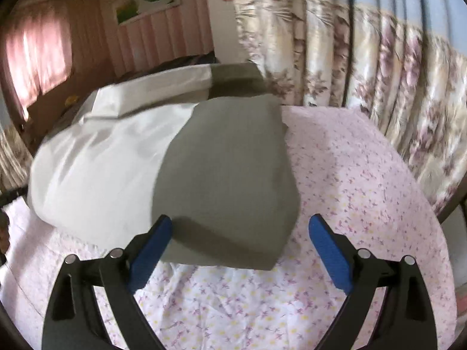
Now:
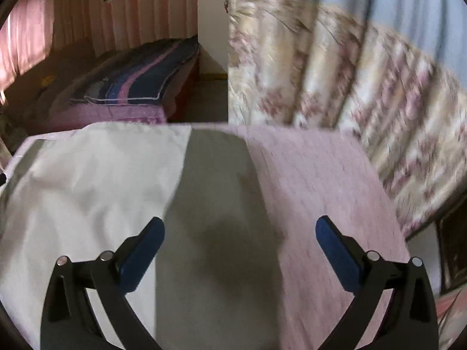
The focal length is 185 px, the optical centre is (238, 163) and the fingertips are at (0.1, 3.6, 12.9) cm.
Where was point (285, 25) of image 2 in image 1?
[278, 16]
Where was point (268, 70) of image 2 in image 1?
[272, 57]
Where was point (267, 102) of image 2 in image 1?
[276, 84]
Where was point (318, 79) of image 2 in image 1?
[317, 59]
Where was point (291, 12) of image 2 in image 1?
[282, 5]
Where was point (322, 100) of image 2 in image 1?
[323, 77]
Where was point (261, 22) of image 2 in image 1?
[261, 18]
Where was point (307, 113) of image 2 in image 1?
[314, 91]
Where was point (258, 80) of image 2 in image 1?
[266, 68]
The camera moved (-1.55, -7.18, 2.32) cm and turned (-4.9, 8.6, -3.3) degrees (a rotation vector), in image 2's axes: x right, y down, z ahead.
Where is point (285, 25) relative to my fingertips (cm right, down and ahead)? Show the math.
In image 1: (278, 16)
Lens distortion: too large to triangulate
Estimated depth ≈ 19.9 cm
Right of the camera ≈ 6.5 cm
Down from the camera ≈ -19.3 cm
Offset = (right, down, depth) - fingertips = (6.5, -19.3, 19.9) - (0.1, 3.6, 12.9) = (6.4, -22.9, 7.0) cm
Would the fingertips close on that exact spot? no
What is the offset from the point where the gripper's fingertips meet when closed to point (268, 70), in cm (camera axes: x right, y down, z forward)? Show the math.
In image 1: (272, 57)
Lens distortion: too large to triangulate
Estimated depth ≈ 26.1 cm
Right of the camera ≈ 4.6 cm
Down from the camera ≈ -14.5 cm
Offset = (right, down, depth) - fingertips = (4.6, -14.5, 26.1) - (0.1, 3.6, 12.9) = (4.5, -18.1, 13.2) cm
Would the fingertips close on that exact spot? no
